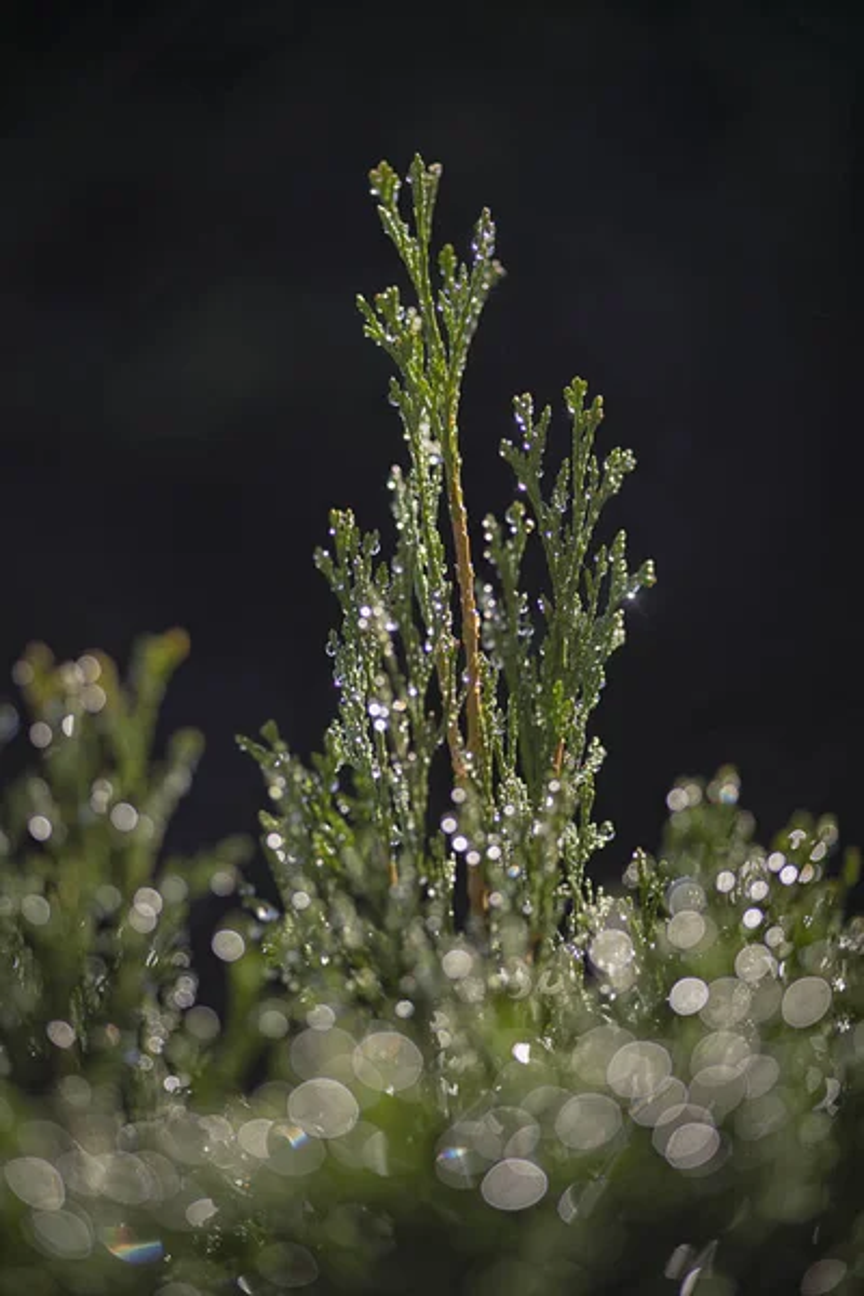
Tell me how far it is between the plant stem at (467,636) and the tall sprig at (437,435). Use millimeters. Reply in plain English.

30 mm

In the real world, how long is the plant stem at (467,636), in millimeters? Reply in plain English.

72 mm.

